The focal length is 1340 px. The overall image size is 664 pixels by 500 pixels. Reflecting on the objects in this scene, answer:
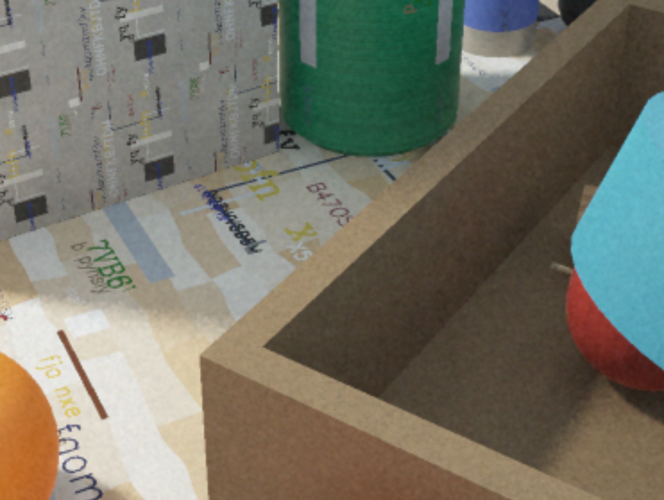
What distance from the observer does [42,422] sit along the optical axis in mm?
409

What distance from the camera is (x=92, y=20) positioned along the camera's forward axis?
20.99 inches

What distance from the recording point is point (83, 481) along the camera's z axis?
1.493 feet

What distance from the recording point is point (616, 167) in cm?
40.6

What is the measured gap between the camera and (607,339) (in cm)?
46.0

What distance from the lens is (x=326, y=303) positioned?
424 millimetres

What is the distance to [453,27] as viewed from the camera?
0.60m

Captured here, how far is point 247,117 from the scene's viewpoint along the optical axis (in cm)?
60.2

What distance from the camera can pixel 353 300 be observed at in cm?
44.0
